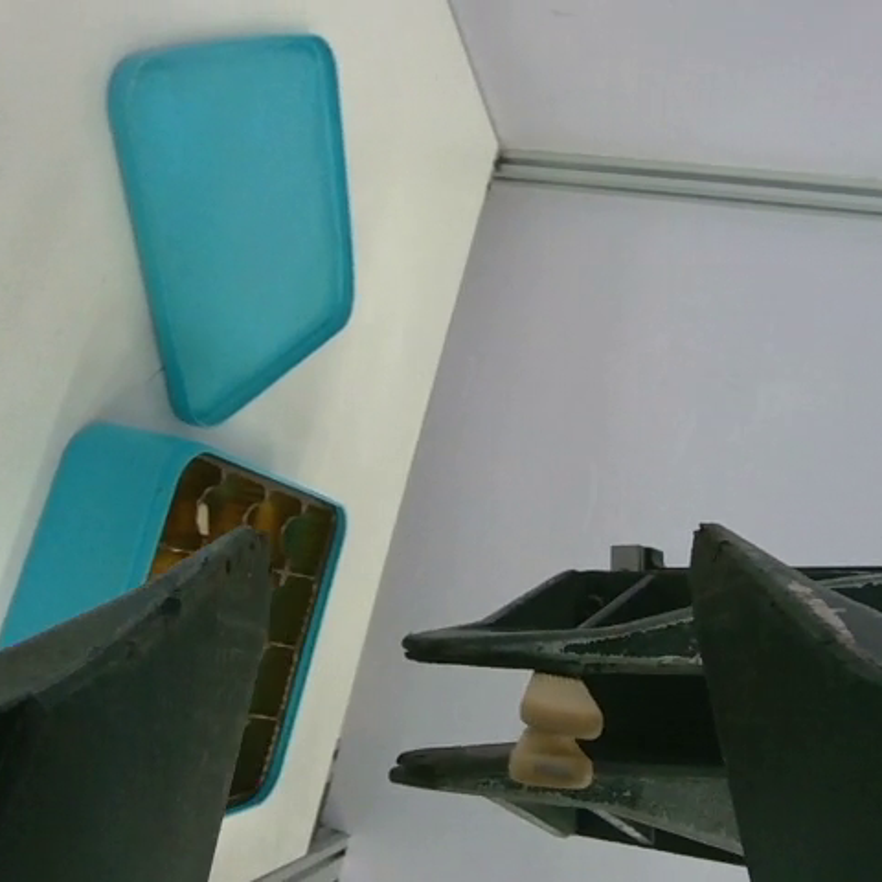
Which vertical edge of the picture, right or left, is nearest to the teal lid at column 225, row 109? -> left
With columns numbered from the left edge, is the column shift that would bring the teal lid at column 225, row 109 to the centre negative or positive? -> positive
